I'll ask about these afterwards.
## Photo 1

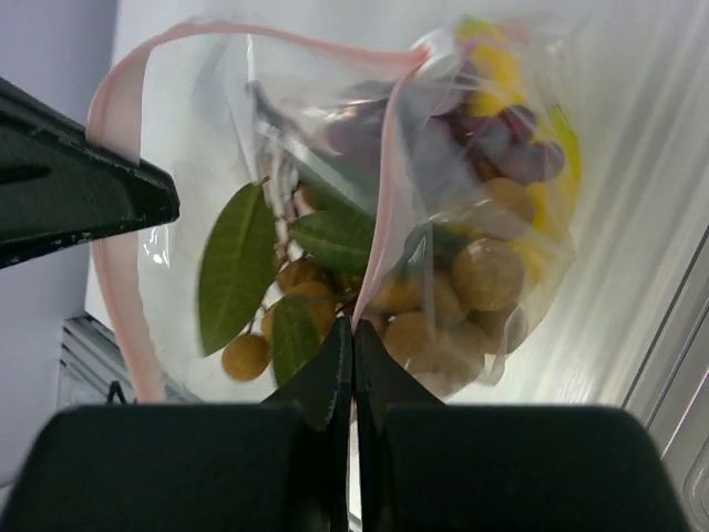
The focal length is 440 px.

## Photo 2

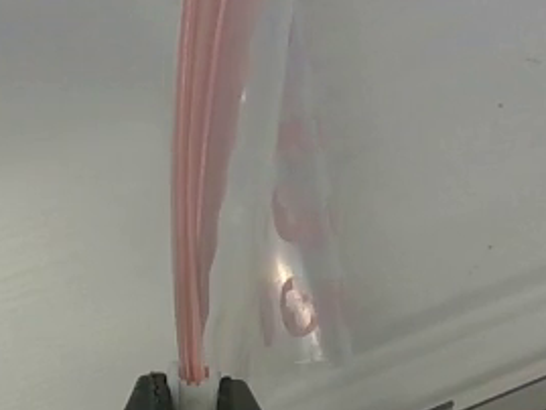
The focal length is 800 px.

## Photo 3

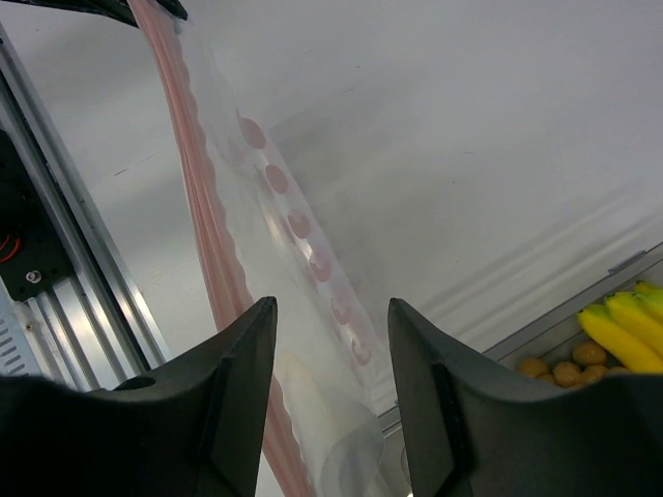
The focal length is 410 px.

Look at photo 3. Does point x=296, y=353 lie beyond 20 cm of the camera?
yes
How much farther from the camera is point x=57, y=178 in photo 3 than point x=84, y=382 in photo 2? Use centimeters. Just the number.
7.6
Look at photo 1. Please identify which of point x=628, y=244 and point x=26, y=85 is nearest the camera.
point x=628, y=244
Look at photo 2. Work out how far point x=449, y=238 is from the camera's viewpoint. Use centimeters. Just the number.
45.4
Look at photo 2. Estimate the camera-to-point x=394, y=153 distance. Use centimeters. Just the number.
46.6
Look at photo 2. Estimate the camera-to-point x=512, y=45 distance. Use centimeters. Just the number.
50.4
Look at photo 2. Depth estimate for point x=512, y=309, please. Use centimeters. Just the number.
44.6
